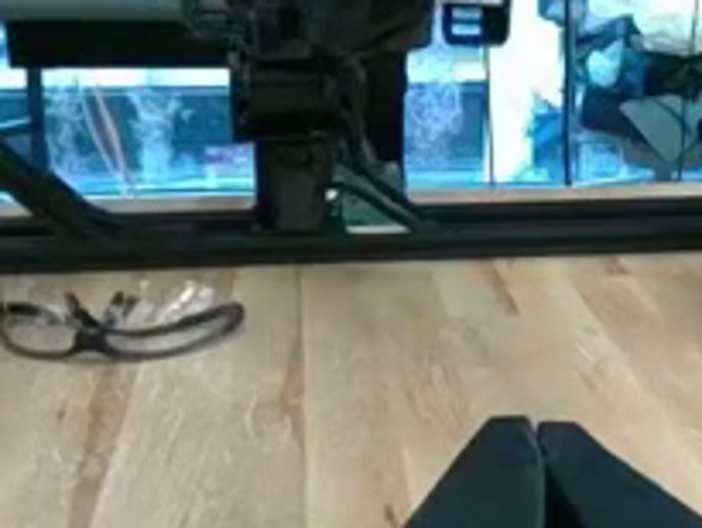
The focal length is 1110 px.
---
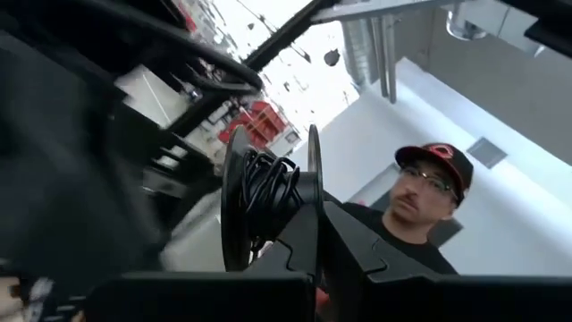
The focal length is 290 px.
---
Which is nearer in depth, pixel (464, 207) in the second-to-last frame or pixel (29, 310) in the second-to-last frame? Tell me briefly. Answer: Pixel (29, 310) in the second-to-last frame is nearer the lens.
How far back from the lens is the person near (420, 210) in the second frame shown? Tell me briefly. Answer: Looks like 68.5 centimeters.
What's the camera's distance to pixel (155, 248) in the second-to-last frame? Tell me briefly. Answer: Somewhere near 75.9 centimeters.
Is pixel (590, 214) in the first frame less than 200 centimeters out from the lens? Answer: yes
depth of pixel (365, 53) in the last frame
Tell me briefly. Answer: I'd estimate 355.1 centimeters.
